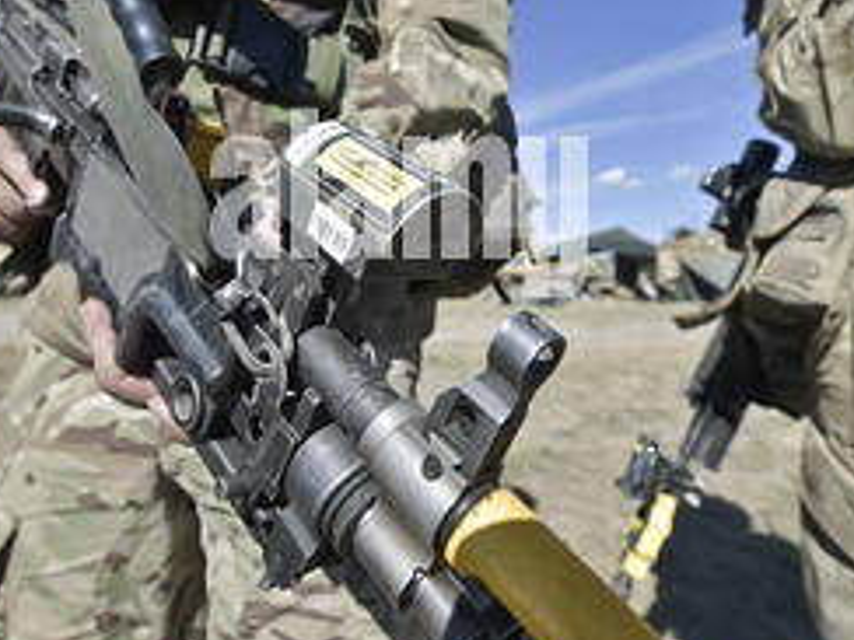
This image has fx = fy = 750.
How far is the black tube near (x=134, y=15) from where the picture was taken in millimeters? Digits only. Answer: 643
depth check: point (x=446, y=5) vs point (x=446, y=487), which is farther Answer: point (x=446, y=5)
I need to know: is the camouflage combat uniform near (x=85, y=456) over 1900 mm from the camera? Return a boolean. Answer: false
Distance of the ammunition pouch near (x=267, y=57) from the lens in millimeters? Digits only. Answer: 854
I wonder if point (x=61, y=501) is further away from the camera than point (x=208, y=365). Return a boolean. Answer: true
